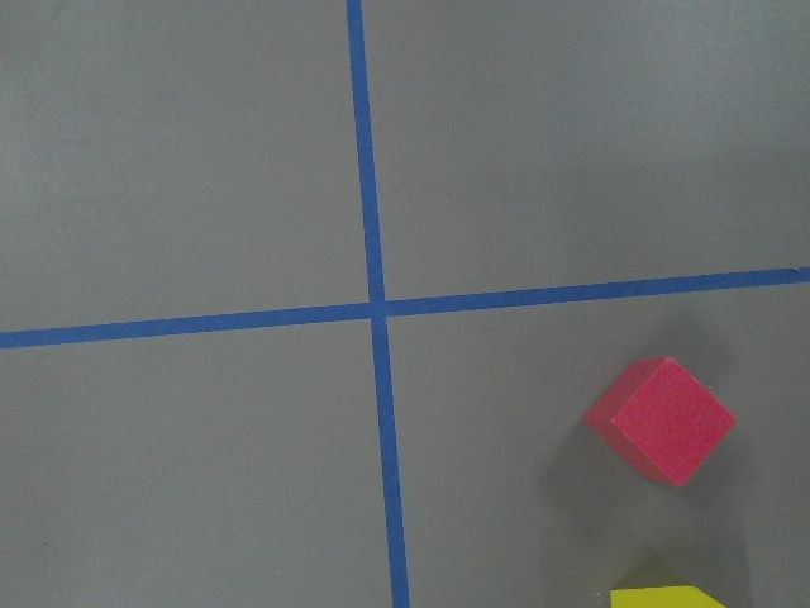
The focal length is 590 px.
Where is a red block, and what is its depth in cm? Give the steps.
Pixel: (656, 417)
Edges: (618, 380), (703, 459)
Apparent size = √((703 - 618)² + (459 - 380)²) = 116 px
Actual size ≈ 6.2 cm
Depth = focal length × actual size / apparent size = 590 × 6.2 / 116 = 31.5 cm
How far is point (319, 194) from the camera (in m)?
0.377
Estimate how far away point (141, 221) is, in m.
0.374
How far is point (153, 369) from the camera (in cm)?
36.3
